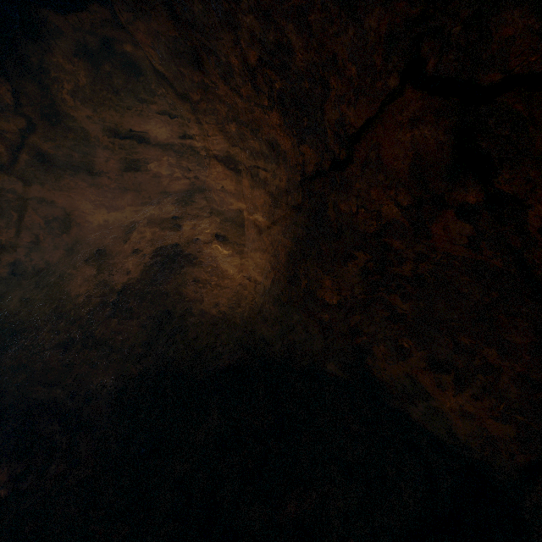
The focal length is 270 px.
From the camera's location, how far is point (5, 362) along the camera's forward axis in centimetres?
365

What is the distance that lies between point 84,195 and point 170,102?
104 inches

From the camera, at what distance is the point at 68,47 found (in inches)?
162

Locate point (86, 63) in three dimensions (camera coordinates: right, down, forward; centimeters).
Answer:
(-303, -340, 445)

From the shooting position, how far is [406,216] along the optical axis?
6.44 feet

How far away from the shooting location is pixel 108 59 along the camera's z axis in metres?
4.67

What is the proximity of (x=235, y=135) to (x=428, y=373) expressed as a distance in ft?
12.7

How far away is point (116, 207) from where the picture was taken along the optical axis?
590 centimetres

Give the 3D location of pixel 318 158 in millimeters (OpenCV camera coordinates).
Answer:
(460, -1078, 2604)

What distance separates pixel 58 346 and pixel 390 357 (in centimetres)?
419

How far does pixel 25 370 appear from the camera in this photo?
3.53 meters

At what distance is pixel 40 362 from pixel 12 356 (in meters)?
0.52

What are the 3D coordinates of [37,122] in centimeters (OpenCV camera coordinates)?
(-383, -244, 445)

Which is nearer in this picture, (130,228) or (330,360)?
(330,360)

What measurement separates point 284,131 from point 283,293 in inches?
72.8

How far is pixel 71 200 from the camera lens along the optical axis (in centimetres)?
563

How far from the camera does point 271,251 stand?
382 cm

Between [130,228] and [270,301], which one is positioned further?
[130,228]

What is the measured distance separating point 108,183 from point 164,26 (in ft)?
11.6

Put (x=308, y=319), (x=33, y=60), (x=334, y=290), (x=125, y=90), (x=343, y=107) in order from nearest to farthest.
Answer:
(x=343, y=107) < (x=334, y=290) < (x=308, y=319) < (x=33, y=60) < (x=125, y=90)

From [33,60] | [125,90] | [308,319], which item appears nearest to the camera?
[308,319]

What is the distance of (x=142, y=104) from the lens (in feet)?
17.6

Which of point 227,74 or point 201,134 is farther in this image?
point 201,134
